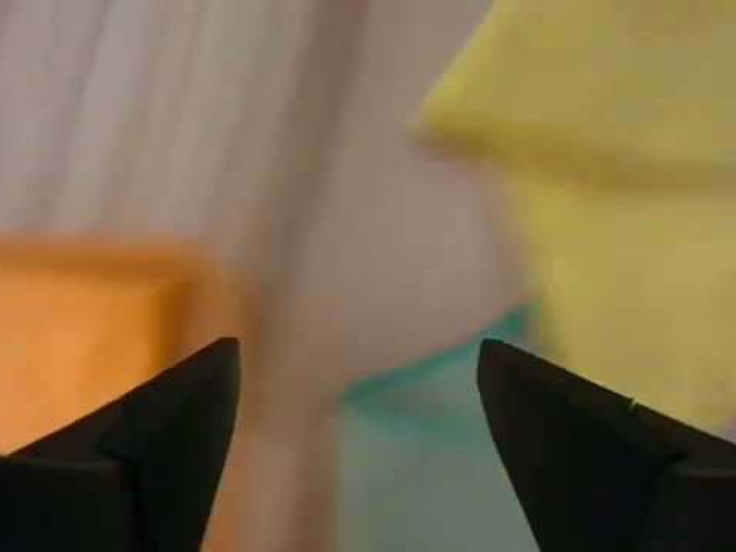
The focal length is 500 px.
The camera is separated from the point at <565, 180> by 23.1 cm.
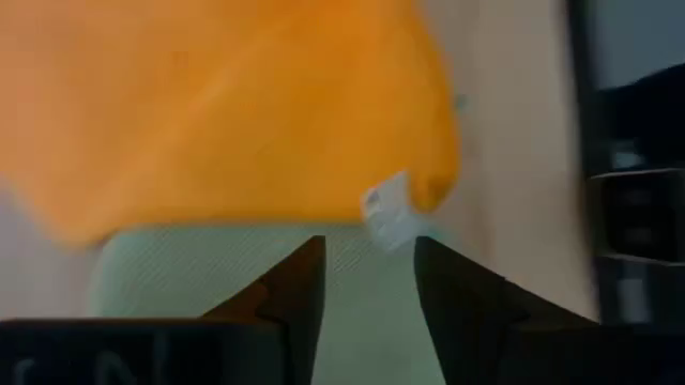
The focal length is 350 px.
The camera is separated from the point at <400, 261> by 18.2 cm.
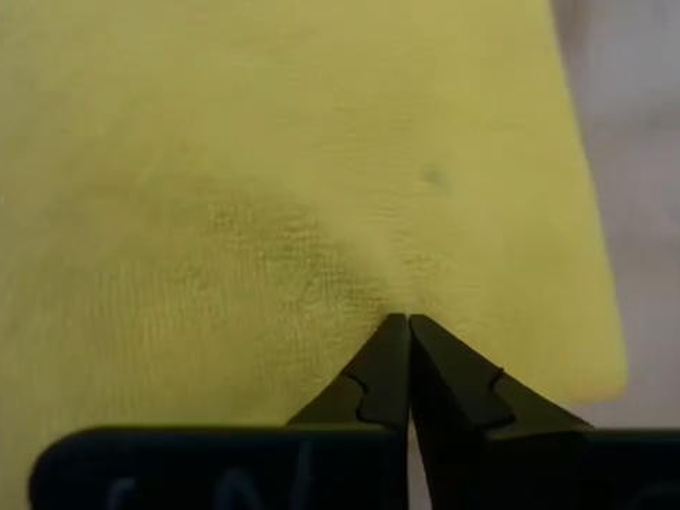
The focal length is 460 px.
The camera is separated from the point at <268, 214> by 10.2 cm.
